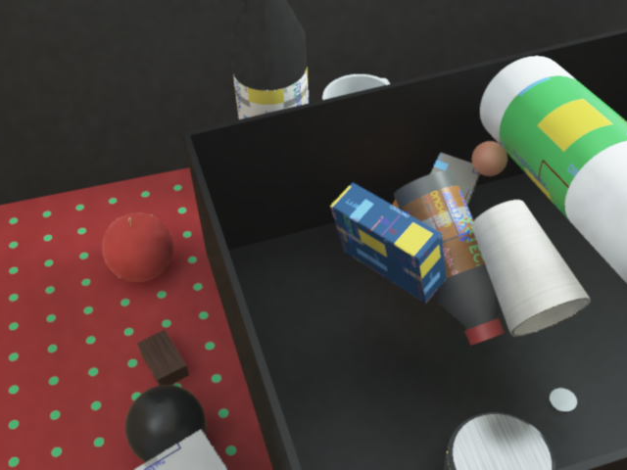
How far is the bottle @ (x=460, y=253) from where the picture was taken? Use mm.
About 669 millimetres.
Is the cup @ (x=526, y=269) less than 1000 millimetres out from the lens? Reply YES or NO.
YES.
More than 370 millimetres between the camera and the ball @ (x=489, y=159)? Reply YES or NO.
YES.
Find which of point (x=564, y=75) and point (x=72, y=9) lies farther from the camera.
Point (x=72, y=9).
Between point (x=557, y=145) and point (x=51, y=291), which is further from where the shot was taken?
Point (x=51, y=291).
